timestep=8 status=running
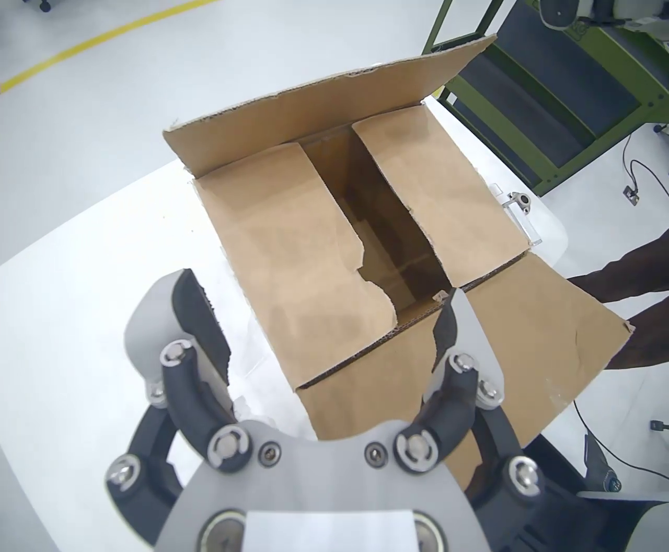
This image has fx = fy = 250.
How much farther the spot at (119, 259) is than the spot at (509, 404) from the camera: 17.7cm.
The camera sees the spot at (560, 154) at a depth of 84.2cm.
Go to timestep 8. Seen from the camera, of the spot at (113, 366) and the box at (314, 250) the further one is the spot at (113, 366).
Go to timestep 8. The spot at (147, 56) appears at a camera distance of 133.3cm.
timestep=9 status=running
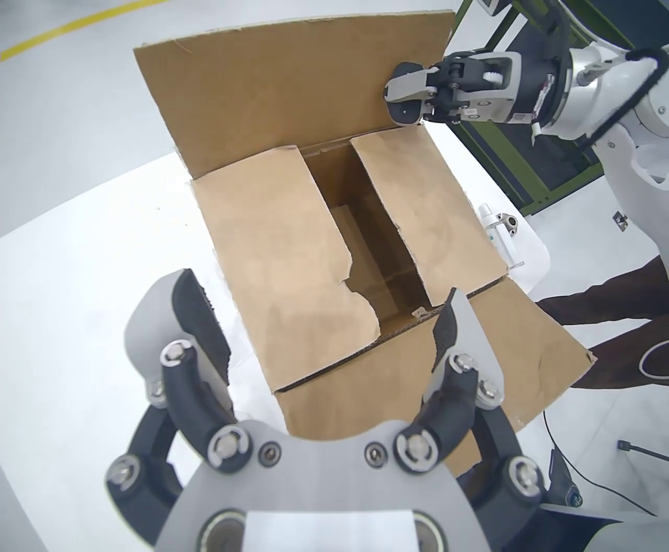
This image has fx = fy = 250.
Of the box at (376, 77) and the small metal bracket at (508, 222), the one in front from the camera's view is the box.
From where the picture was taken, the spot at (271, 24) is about 17.6cm away.
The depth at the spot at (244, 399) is 36.0cm.
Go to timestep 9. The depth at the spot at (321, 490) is 5.3cm.
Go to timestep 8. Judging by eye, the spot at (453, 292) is 11.7cm from the camera.
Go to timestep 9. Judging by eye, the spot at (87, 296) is 35.4cm from the camera.
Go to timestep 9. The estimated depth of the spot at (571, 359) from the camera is 23.2cm.
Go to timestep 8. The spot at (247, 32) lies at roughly 148.5cm from the camera.
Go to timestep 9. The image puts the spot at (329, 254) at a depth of 25.9cm.
